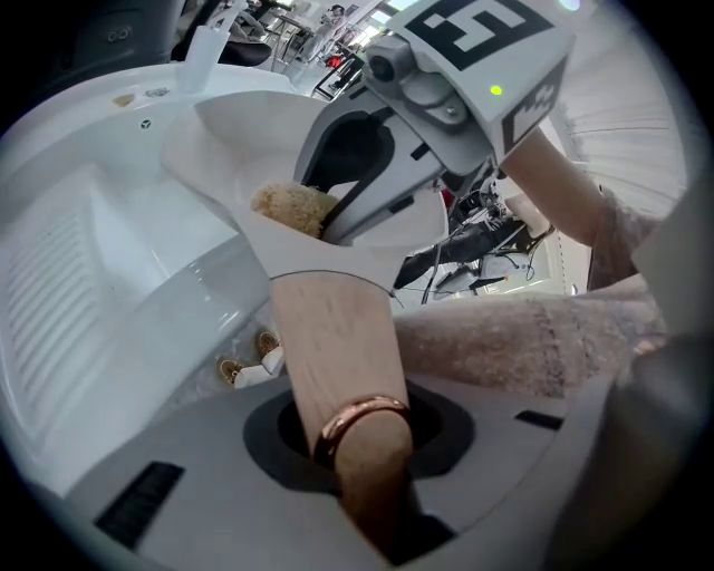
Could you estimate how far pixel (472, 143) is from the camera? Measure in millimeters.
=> 62 mm.
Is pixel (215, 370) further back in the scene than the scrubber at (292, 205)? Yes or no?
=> Yes.
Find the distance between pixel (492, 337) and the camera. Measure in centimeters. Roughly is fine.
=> 7 cm.
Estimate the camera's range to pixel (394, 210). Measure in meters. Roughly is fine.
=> 0.11 m.
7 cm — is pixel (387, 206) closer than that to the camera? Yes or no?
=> No.
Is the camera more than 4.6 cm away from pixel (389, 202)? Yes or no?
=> Yes.
